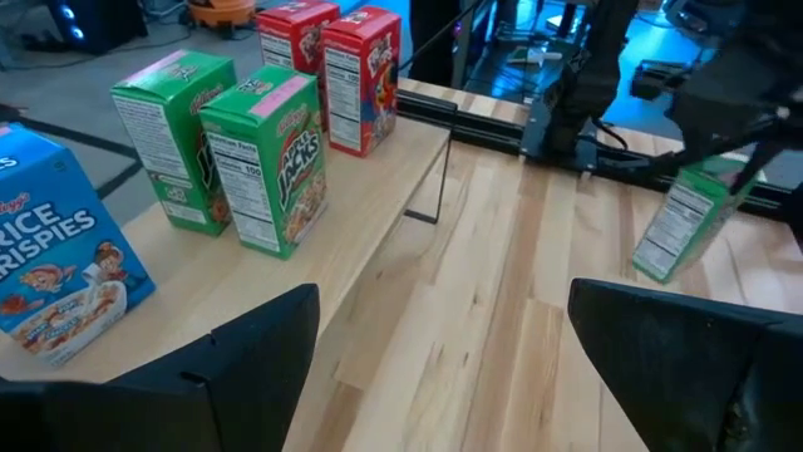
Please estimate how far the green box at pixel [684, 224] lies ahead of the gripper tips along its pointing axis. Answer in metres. 0.273m
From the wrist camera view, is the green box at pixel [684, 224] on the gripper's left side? no
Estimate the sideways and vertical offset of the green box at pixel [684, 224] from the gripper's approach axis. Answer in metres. right by 0.260m, then down by 0.073m
